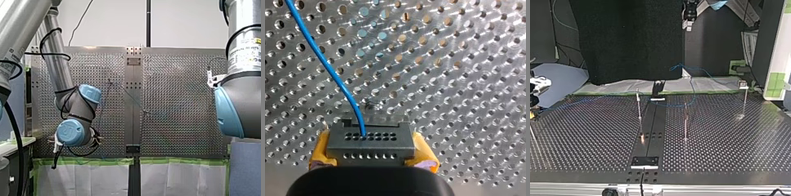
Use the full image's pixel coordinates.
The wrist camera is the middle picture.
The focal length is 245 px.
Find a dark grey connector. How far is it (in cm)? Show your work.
Pixel: (370, 141)
Opposite edges: (326, 142), (413, 142)
Apparent span = 413 - 326 = 87 px
True span: about 4.1 cm
Depth = focal length * true span / apparent span = 245 * 4.1 / 87 = 11.5 cm
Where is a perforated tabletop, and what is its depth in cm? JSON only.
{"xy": [458, 82], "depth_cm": 26.2}
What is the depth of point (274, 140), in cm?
30.2
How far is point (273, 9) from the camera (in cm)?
23.4
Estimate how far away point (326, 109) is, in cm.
28.1
